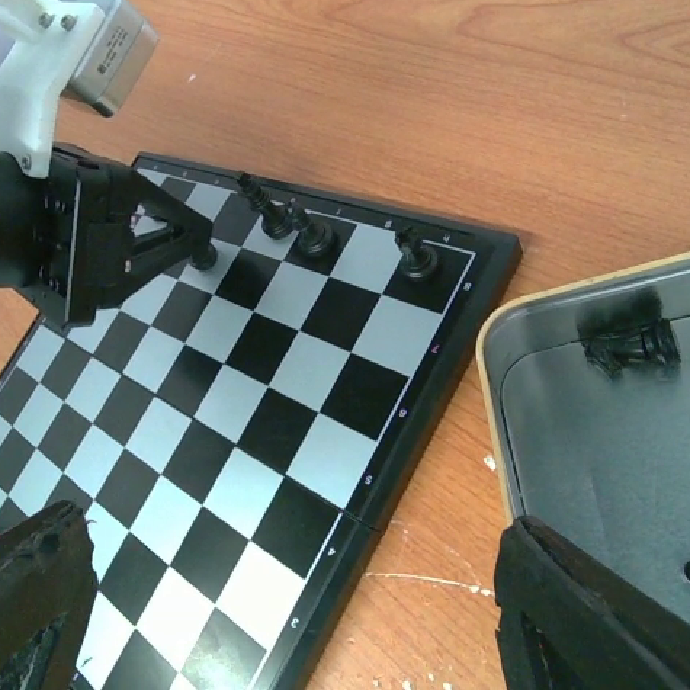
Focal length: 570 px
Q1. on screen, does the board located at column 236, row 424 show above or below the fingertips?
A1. In the image, the board located at column 236, row 424 is above the fingertips.

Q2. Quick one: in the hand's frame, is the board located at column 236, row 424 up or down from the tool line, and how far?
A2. Move 9.4cm down.

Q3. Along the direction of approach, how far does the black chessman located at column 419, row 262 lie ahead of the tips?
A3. It's 17.4cm.

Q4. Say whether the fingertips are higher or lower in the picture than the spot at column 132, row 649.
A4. In the picture, the fingertips appear higher than the spot at column 132, row 649.

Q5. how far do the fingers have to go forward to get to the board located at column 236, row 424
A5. 15.8cm ahead.

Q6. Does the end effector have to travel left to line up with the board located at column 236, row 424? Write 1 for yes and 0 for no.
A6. 1

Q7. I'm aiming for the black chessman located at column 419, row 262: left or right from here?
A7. Should be right.

